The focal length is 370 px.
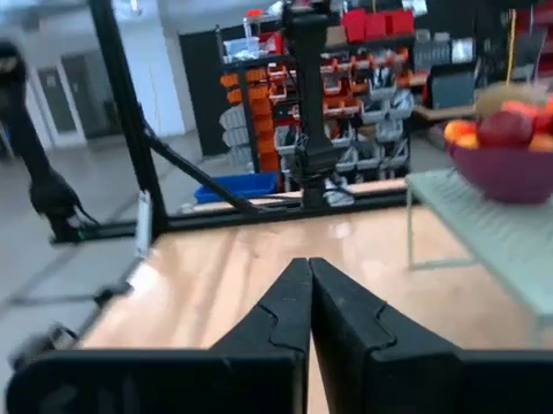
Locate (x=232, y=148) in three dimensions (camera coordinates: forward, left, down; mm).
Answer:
(3300, 396, -516)

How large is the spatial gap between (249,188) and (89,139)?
3366mm

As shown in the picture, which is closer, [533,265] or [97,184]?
[533,265]

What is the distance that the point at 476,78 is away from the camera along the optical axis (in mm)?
2331

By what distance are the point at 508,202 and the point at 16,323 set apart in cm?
270.2

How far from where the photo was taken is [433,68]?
234.9 cm

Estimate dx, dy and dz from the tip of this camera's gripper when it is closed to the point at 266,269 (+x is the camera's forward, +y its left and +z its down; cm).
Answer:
(54.6, 2.7, 9.1)

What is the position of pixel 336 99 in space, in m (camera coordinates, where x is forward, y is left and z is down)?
(2.513, -0.404, -0.725)

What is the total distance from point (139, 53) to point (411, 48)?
3831mm

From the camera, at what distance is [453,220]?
0.39 meters

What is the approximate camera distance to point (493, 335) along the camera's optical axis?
17.31 inches

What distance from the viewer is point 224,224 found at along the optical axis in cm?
86.6

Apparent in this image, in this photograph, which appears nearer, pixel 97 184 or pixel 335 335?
pixel 335 335

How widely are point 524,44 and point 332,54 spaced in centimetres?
219.4

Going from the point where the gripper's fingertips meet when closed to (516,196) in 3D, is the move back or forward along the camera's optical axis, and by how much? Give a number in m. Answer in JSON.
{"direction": "forward", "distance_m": 0.269}

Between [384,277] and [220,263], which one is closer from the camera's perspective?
[384,277]

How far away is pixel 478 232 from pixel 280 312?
0.34 metres

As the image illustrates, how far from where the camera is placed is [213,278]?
651 millimetres

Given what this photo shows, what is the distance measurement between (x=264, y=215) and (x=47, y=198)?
0.50 metres

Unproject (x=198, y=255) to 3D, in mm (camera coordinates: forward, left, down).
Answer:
(745, 157, 98)

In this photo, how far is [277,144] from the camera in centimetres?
297.9

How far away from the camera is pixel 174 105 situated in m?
5.10

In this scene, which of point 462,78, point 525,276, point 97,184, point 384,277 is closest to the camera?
point 525,276

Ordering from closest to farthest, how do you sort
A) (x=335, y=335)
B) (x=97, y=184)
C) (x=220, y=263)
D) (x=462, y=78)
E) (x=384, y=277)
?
(x=335, y=335) < (x=384, y=277) < (x=220, y=263) < (x=462, y=78) < (x=97, y=184)

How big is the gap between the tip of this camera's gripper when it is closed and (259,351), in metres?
0.05

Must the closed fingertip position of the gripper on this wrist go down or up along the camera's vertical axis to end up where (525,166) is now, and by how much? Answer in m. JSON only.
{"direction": "up", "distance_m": 0.057}

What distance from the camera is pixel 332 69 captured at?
7.996ft
